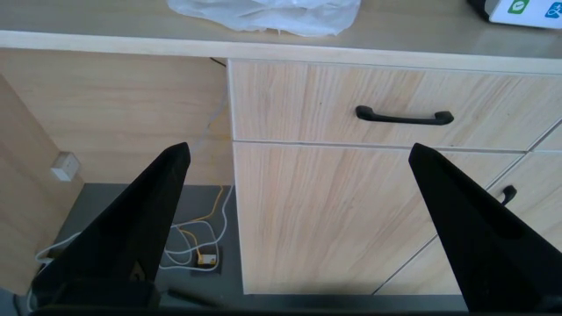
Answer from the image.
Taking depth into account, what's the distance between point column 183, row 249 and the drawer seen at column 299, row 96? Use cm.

97.2 centimeters

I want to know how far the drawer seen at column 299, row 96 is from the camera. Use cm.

36.0 centimeters

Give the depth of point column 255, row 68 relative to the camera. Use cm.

32.7 centimeters

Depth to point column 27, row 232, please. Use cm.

101.7 centimeters

